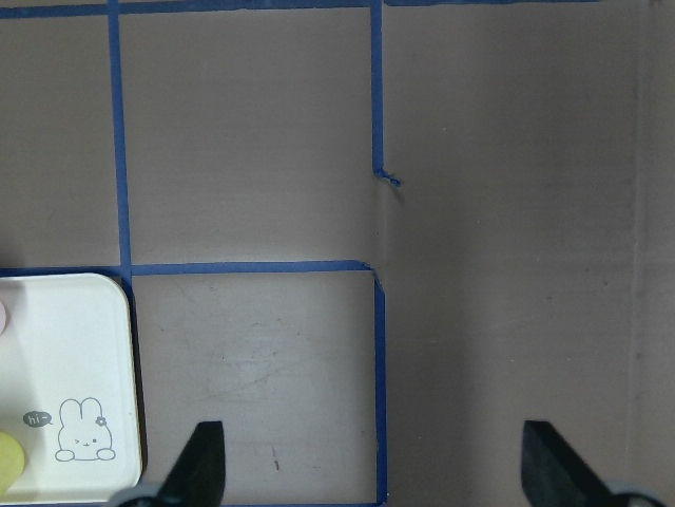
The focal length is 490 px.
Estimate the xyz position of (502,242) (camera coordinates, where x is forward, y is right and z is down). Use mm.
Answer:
(459, 152, -12)

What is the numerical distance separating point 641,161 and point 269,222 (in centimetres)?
35.0

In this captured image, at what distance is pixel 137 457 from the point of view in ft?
1.560

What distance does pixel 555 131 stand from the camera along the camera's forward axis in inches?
17.71

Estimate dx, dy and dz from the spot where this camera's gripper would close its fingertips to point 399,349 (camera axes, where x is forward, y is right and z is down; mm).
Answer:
(308, 44, 32)

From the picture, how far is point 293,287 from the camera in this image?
1.526ft

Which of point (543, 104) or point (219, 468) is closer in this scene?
point (219, 468)

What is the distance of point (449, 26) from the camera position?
0.443 metres

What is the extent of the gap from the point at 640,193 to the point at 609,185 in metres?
0.031

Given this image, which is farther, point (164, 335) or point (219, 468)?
point (164, 335)

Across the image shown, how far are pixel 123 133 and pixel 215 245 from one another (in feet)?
0.438

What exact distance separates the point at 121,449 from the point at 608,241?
507mm

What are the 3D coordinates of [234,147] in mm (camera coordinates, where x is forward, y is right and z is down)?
(455, -98, -100)

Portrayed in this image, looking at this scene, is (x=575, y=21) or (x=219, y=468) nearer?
(x=219, y=468)

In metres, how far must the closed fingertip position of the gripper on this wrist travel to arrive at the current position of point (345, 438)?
0.338

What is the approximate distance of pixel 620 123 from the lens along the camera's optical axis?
0.448 metres

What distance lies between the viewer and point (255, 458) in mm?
479

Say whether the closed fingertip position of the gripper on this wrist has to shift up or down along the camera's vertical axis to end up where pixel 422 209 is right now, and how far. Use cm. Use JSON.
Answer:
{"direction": "up", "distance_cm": 10.0}

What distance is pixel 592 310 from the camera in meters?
0.463

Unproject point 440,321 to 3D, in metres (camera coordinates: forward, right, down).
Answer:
(0.466, 0.095, 0.063)

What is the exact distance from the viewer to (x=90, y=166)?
0.458m

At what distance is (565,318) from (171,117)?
0.415 meters

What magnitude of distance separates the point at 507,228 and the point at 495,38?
0.173m

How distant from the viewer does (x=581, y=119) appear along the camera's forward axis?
1.472 feet

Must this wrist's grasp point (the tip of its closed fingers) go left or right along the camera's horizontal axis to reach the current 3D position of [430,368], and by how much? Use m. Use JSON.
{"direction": "right", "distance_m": 0.074}
